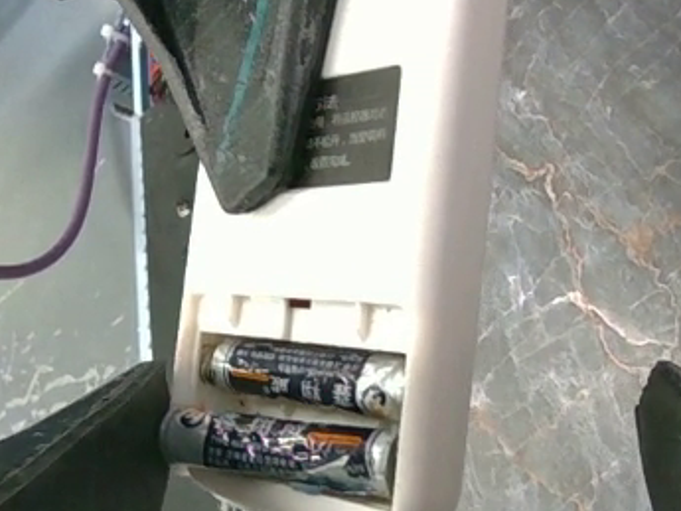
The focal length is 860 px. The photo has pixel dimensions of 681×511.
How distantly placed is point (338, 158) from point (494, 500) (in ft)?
0.61

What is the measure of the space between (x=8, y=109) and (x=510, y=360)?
48.0cm

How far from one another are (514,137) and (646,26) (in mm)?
59

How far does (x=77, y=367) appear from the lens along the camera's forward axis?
483mm

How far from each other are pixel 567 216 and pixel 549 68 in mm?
58

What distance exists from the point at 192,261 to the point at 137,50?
1.329 ft

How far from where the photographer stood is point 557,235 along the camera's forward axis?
0.29 meters

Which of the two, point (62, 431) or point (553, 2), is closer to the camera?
point (62, 431)

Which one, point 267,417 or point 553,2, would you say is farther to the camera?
point 553,2

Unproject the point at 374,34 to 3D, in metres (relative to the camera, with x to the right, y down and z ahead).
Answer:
(0.005, -0.032, 0.124)

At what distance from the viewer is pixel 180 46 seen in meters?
0.14

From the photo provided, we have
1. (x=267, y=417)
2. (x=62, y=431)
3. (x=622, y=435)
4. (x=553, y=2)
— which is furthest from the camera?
(x=553, y=2)

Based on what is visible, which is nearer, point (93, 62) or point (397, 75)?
point (397, 75)

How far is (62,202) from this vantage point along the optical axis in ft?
1.79

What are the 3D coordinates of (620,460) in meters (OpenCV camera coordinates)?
(0.085, 0.062, 0.251)

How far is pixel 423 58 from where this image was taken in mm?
118

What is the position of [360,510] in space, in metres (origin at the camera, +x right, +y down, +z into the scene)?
(0.003, 0.036, 0.119)

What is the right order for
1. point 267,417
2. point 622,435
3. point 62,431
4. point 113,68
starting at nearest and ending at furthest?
1. point 62,431
2. point 267,417
3. point 622,435
4. point 113,68

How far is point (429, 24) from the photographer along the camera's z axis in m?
0.12

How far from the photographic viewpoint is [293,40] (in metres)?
0.13

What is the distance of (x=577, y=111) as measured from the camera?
0.961 feet

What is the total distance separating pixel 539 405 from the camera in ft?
0.90

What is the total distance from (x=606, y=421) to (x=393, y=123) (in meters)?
0.17
